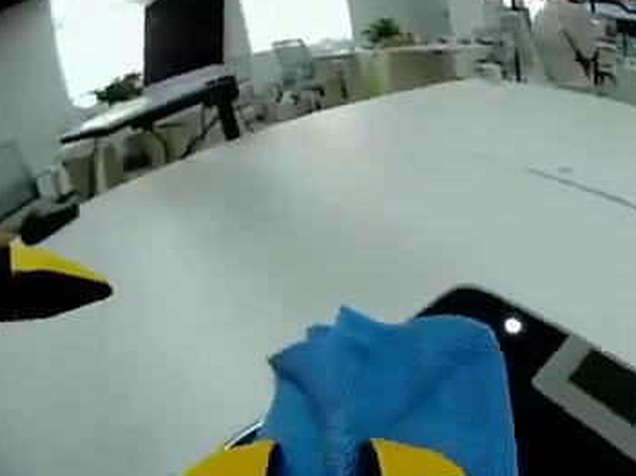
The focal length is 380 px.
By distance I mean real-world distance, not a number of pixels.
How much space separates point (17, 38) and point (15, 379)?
4601mm

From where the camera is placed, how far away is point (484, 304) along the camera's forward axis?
7.16 inches

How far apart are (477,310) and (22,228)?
1.799 feet

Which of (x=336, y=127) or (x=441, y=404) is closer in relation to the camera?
(x=441, y=404)

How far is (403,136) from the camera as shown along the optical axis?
49.0 cm

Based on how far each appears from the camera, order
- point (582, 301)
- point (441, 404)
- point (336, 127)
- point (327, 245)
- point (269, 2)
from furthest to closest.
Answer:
point (269, 2), point (336, 127), point (327, 245), point (582, 301), point (441, 404)

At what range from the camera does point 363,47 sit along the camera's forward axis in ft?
12.352

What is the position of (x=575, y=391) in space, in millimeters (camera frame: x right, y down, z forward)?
(110, 62, 124)

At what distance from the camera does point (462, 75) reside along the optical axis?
386.7cm

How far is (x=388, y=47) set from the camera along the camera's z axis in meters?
3.394

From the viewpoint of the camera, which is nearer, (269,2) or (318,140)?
(318,140)

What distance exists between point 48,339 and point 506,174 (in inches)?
16.60

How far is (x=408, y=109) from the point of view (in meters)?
0.650

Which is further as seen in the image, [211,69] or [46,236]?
[211,69]

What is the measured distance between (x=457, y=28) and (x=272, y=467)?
21.128 feet

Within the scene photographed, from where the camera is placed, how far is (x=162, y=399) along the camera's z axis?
166mm

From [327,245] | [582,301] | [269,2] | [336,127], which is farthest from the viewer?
[269,2]

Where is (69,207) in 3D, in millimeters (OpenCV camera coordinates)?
(-351, -52, 458)

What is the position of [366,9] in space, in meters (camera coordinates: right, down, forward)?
(0.737, -3.379, 4.865)

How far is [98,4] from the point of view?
3129 millimetres

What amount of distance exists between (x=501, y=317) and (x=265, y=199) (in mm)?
254

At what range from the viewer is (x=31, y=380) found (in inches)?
7.23

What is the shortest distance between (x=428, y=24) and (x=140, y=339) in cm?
653.6
